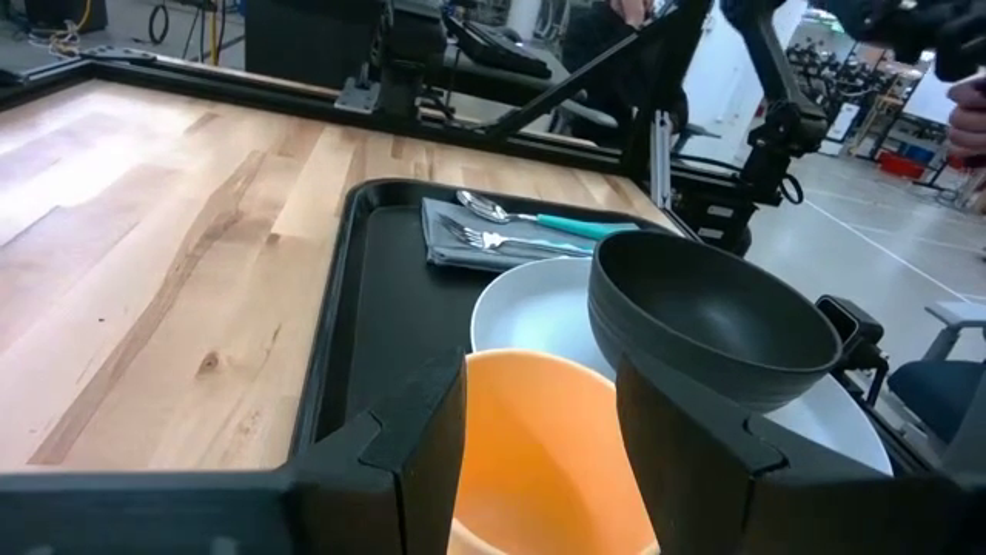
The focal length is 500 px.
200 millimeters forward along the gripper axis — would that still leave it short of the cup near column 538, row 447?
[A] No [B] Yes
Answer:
A
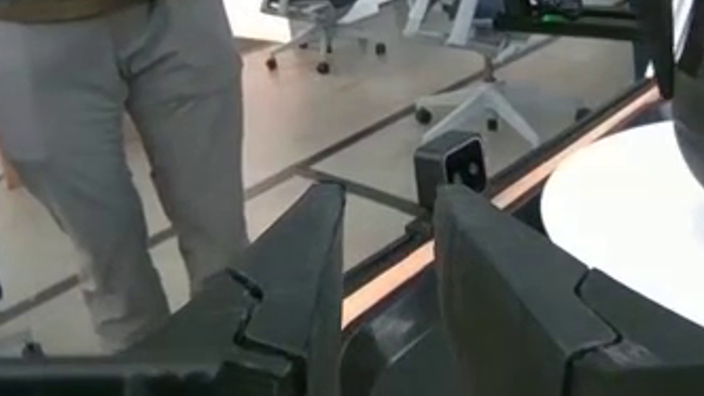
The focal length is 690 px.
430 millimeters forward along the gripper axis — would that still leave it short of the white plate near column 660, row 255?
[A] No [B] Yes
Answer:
A
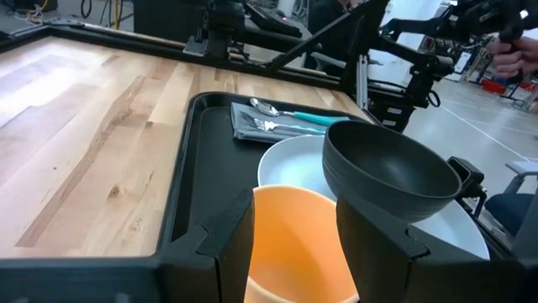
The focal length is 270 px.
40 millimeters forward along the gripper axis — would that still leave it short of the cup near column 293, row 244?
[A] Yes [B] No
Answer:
A
